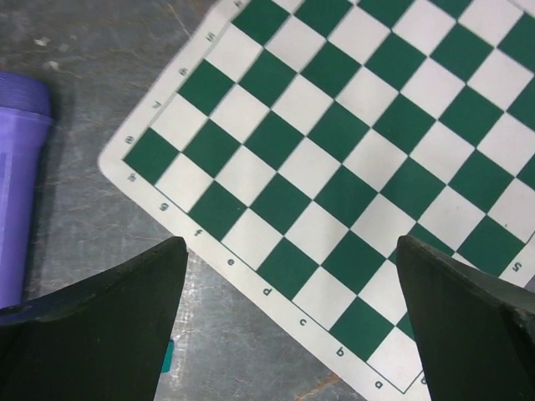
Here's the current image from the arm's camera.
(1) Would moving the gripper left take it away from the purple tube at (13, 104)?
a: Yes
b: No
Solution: b
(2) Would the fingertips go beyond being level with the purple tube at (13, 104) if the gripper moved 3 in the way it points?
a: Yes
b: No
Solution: b
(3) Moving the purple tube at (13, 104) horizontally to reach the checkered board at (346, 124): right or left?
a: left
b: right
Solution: b
